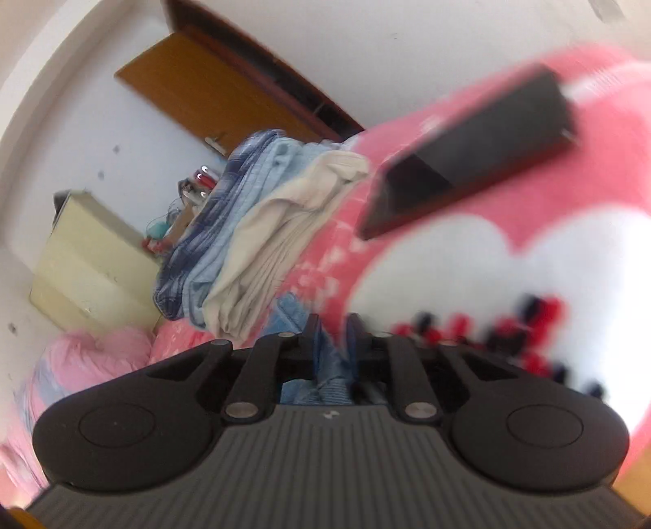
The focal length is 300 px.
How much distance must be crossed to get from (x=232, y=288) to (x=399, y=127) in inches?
9.13

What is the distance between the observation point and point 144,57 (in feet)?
6.20

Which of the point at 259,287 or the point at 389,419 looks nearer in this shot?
the point at 389,419

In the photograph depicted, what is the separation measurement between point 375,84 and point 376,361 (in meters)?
1.58

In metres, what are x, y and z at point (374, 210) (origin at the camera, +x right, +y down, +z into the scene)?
(0.030, -0.028, 0.210)

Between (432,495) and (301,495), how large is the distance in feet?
0.07

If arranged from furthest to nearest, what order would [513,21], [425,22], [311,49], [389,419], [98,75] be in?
[98,75]
[311,49]
[425,22]
[513,21]
[389,419]

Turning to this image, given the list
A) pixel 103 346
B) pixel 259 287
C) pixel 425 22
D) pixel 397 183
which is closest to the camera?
pixel 397 183

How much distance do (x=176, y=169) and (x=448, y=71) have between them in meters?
2.31

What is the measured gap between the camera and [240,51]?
7.608ft

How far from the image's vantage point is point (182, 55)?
2.07 m

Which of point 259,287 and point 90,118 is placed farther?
point 90,118

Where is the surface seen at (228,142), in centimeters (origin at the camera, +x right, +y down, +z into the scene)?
(-80.2, -84.8, 218.6)

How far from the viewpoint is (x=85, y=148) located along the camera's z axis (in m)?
2.05

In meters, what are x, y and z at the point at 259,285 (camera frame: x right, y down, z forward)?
(-0.068, 0.032, 0.281)

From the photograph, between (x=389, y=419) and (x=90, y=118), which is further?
(x=90, y=118)

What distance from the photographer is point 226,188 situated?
31.8cm

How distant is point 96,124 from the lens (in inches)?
80.47

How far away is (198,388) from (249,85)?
2.86 meters

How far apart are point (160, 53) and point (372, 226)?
2.92 meters

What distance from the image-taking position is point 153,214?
7.782ft

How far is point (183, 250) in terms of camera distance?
304 mm

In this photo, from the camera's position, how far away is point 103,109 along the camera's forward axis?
2036mm
